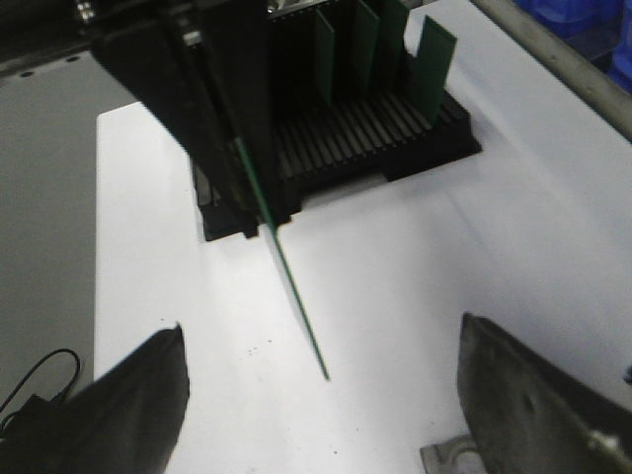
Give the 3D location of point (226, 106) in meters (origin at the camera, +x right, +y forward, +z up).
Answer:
(-0.026, 0.149, 0.036)

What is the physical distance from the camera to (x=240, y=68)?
0.470 feet

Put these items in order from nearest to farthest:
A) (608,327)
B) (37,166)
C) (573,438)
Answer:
(573,438) < (608,327) < (37,166)

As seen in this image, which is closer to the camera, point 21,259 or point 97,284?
point 97,284

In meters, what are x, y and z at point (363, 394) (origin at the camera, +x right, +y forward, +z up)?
(0.035, 0.331, -0.114)

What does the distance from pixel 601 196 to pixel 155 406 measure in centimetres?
40.2

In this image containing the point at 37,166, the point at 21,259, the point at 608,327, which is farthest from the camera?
the point at 37,166

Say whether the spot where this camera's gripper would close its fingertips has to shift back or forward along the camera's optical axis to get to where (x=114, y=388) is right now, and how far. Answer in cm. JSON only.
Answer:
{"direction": "back", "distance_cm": 3.1}

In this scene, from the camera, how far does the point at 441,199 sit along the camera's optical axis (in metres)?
0.42

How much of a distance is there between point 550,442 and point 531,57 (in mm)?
526

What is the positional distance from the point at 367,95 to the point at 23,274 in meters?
1.38

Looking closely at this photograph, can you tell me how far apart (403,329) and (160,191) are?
0.28m

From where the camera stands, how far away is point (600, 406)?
0.248 feet

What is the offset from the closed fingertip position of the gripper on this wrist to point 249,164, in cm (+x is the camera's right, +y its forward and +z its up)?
(-2.3, 3.5, 5.1)

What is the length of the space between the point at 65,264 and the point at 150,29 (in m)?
1.52

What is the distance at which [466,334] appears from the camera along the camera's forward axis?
4.29 inches

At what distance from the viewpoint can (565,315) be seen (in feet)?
1.11

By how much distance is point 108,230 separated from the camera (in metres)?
0.47

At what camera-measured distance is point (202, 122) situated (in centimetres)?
14.6

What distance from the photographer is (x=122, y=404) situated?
0.08 m

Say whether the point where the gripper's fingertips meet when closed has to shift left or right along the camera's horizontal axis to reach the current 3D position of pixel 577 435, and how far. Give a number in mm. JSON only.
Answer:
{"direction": "right", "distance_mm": 34}

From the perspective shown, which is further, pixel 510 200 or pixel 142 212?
pixel 142 212

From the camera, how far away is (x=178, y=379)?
108 mm

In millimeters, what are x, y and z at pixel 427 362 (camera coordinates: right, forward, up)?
(79, 336, -94)

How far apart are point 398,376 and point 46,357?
3.747 ft

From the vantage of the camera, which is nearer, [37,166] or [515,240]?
[515,240]

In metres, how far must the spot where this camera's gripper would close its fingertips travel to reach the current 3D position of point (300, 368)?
0.24
